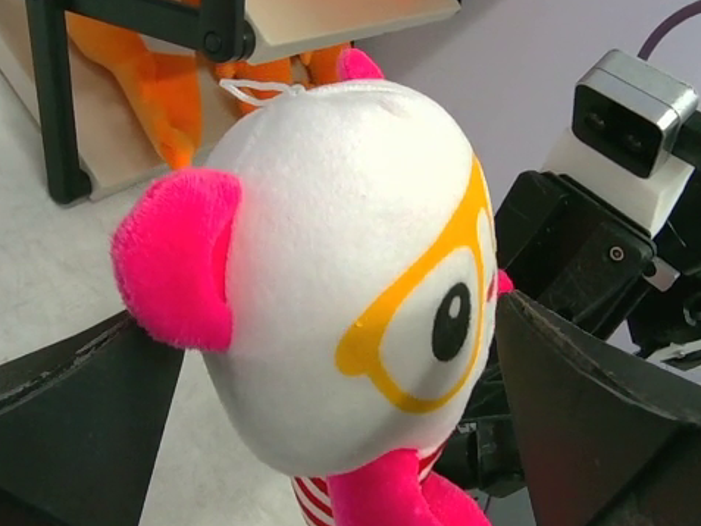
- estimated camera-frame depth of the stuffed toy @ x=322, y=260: 12.2 cm
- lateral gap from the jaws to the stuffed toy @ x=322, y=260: 0.3 cm to the left
